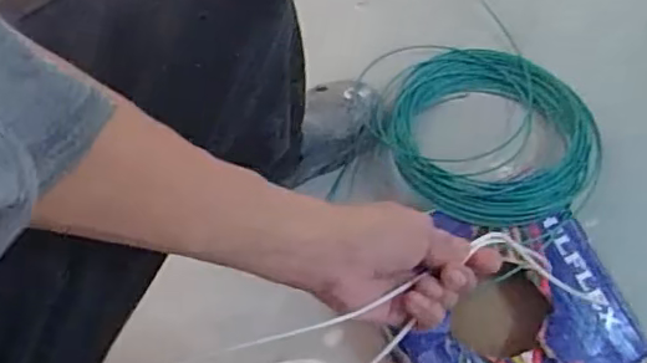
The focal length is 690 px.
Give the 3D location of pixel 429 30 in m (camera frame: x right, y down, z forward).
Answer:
(0.159, -0.226, 1.036)

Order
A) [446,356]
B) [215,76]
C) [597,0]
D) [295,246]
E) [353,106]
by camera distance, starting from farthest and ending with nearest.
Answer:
[597,0], [353,106], [446,356], [215,76], [295,246]

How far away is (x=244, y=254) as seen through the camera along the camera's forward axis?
407mm

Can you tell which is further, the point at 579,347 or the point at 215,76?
the point at 579,347

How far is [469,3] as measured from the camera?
1048mm

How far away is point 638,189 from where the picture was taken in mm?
953

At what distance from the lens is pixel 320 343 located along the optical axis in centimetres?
90.0

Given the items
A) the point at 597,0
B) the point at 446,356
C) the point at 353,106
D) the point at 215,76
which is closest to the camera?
the point at 215,76

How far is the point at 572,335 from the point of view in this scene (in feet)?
2.733

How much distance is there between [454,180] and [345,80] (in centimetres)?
22.2

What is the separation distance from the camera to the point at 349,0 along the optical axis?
1.068 meters

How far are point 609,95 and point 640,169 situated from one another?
12.1 centimetres

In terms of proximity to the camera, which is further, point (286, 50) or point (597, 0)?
point (597, 0)

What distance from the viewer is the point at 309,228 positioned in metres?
0.419

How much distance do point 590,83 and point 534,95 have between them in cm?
10.7

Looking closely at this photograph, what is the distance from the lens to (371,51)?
102.4 centimetres

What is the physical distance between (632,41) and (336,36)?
17.20 inches

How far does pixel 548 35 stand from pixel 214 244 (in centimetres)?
80.5

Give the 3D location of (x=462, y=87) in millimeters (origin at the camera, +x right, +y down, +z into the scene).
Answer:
(199, -135, 994)

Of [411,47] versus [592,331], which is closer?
[592,331]

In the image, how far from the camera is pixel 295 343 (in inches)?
35.48

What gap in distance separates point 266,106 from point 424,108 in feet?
1.418

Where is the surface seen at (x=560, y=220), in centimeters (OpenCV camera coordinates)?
(29.7, 4.9, 86.7)
